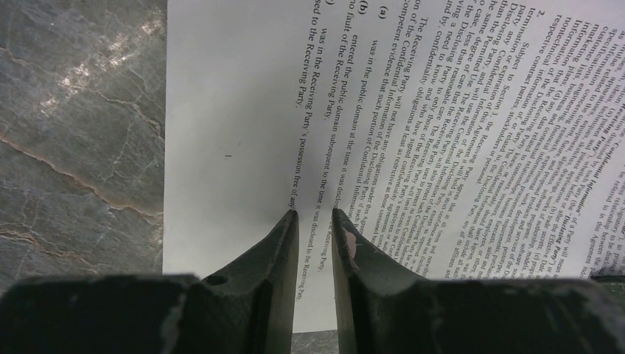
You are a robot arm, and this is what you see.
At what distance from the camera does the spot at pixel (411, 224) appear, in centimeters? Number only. 17
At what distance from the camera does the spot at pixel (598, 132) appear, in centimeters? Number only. 16
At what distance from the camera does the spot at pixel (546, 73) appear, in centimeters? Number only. 14
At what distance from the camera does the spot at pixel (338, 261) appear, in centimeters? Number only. 10
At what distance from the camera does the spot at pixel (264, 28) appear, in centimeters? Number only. 11
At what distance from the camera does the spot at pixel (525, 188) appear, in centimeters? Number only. 17
